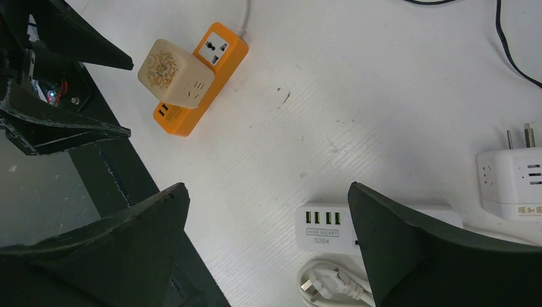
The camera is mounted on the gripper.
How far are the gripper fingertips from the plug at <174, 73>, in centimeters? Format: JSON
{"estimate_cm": 20.5}
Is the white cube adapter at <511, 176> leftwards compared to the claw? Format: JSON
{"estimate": false}
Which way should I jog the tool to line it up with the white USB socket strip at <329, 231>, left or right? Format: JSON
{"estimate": "right"}
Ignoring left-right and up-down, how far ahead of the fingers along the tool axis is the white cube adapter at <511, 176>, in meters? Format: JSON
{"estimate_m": 0.043}
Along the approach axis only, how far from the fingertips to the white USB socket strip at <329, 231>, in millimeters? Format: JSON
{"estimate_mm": 42}
